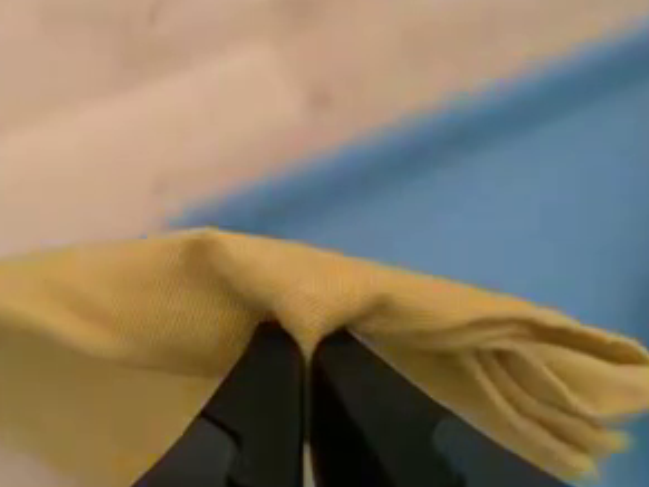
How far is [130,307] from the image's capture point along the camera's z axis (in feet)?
0.417

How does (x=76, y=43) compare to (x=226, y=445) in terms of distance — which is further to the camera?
(x=76, y=43)

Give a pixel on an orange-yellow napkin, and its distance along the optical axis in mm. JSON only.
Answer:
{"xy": [88, 336], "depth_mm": 129}

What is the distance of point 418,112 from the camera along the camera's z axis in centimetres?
35.7

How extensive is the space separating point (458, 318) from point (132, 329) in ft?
0.183

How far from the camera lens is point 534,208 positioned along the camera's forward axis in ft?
1.125

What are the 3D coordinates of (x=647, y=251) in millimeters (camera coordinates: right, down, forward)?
(141, 3, 340)

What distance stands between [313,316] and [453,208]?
0.797ft

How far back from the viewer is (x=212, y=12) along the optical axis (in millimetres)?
368

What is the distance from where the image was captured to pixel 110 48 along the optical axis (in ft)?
1.160

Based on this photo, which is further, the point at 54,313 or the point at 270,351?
the point at 54,313

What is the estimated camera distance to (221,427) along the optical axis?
7.2cm

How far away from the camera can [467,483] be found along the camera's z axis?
6.3 cm

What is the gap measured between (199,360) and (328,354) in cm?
3.8

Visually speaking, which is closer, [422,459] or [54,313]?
[422,459]

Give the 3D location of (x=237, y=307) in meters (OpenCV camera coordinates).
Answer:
(-0.015, 0.011, 0.120)

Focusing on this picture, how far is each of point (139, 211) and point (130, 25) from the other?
10.6cm

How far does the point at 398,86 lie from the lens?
0.362 metres
